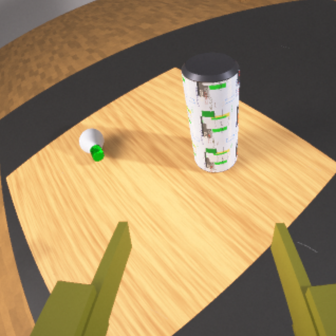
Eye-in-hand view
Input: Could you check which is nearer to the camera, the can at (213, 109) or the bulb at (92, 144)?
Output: can
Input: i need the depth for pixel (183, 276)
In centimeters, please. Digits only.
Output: 24.1
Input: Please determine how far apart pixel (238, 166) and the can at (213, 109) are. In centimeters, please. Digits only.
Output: 10.4
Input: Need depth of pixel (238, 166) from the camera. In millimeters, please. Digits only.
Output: 312
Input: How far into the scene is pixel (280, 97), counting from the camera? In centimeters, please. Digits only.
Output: 38.4
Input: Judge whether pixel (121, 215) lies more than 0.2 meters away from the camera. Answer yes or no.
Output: yes
